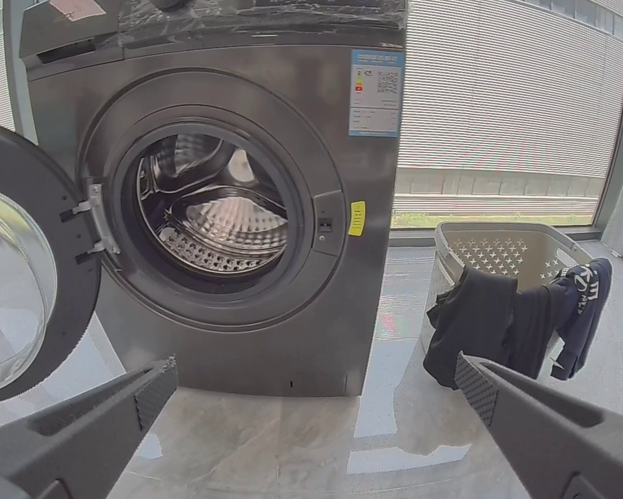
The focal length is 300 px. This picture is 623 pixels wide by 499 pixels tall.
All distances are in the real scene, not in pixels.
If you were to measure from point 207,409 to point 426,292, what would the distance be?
31.01 inches

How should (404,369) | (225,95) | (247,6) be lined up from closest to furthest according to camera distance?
(247,6) < (225,95) < (404,369)

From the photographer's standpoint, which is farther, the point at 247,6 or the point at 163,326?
the point at 163,326

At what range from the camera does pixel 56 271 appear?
15.31 inches

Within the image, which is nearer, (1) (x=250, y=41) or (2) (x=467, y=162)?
(1) (x=250, y=41)

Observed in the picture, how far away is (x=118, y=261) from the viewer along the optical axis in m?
0.486

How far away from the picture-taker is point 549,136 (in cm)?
112.4

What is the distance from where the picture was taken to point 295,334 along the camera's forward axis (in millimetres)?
556

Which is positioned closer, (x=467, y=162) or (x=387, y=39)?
(x=387, y=39)

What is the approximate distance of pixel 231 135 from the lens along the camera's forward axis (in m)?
0.370

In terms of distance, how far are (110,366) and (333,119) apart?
2.797ft

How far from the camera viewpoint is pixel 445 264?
0.631 m

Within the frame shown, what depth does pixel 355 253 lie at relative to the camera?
0.463 m

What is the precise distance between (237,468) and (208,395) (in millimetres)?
198

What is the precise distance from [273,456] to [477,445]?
0.441m

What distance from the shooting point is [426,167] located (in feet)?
3.962

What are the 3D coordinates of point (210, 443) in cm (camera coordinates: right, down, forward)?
(-21.5, 42.7, 57.7)

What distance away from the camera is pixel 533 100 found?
3.408 feet

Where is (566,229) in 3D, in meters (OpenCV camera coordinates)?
(1.416, -0.071, 1.345)

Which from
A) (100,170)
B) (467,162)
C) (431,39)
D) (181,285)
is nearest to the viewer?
(100,170)

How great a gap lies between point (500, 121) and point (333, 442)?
1.338 m

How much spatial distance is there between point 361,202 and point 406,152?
2.918 feet

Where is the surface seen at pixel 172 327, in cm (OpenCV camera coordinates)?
(-27.6, 16.1, 56.0)
